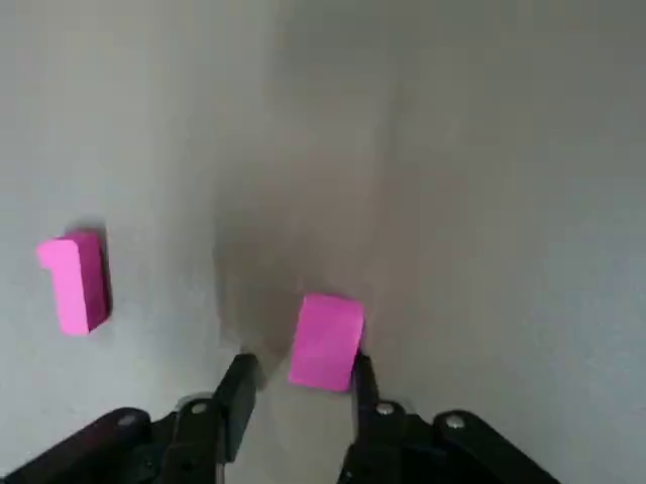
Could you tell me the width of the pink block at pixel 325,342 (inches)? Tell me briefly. Around 0.9 inches, I'd say.
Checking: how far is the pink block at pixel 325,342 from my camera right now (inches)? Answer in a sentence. I'd say 5.6 inches.
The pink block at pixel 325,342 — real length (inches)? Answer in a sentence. That's around 1.4 inches.
